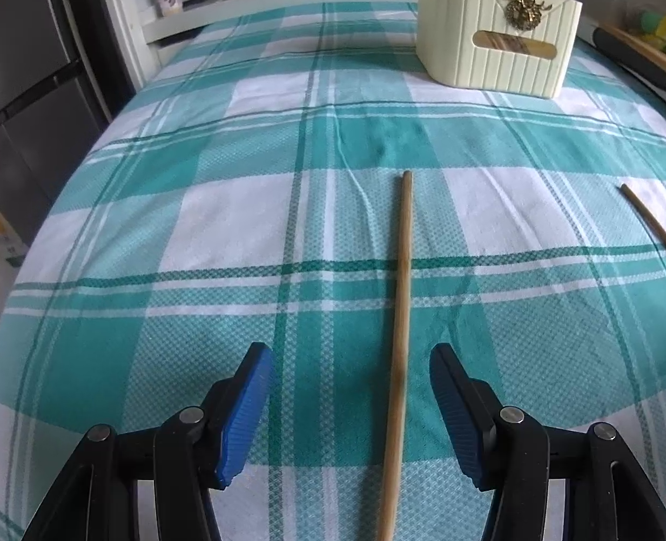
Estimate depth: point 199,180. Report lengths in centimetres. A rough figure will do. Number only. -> 22
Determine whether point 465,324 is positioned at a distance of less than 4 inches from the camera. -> no
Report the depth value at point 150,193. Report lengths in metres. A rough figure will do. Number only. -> 0.22
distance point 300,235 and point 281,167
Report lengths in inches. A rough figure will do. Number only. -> 3
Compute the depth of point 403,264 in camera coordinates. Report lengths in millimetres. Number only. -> 165
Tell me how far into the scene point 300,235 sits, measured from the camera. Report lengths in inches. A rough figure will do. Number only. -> 7
